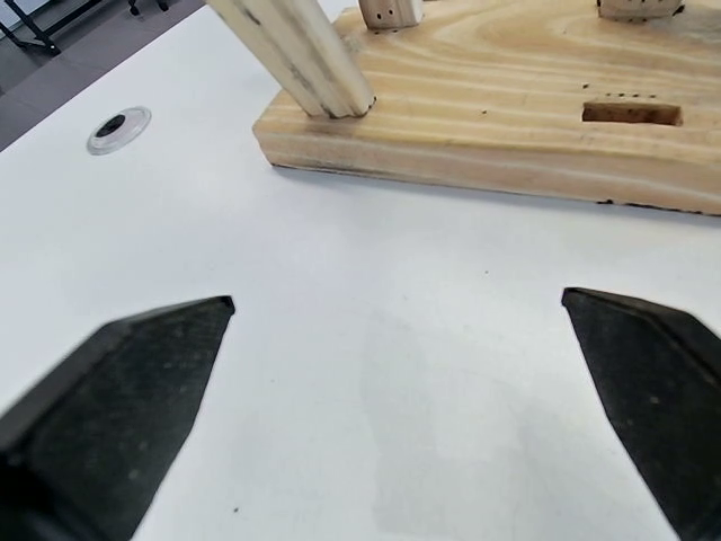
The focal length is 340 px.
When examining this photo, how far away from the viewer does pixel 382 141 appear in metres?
0.191

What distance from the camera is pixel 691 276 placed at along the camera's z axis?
14.6cm

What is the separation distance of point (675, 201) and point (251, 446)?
0.726 ft

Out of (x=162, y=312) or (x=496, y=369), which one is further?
(x=496, y=369)

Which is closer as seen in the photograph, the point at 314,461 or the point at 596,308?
the point at 596,308

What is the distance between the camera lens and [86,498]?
5.2cm

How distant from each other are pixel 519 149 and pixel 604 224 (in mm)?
55

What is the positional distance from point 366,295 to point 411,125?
3.82 inches

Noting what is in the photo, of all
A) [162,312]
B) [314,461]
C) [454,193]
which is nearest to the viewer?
[162,312]

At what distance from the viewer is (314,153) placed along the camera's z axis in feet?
0.716

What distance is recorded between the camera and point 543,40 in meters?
0.199

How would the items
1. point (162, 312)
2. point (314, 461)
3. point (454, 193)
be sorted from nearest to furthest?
point (162, 312) → point (314, 461) → point (454, 193)

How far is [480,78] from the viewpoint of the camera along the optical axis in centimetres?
19.4

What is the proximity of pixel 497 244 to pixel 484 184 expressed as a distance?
0.037 meters

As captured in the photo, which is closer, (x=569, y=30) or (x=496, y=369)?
(x=496, y=369)

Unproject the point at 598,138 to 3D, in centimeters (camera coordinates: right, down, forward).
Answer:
(10.2, -6.8, 15.5)

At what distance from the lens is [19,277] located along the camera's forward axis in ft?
0.817

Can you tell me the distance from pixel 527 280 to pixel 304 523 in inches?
5.52

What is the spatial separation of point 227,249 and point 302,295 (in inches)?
2.73

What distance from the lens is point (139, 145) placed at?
30.2 centimetres

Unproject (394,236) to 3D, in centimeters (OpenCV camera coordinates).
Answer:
(1.1, -2.9, 19.2)

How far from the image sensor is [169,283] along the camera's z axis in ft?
0.700

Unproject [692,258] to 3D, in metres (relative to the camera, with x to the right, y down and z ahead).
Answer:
(0.140, -0.013, 0.150)
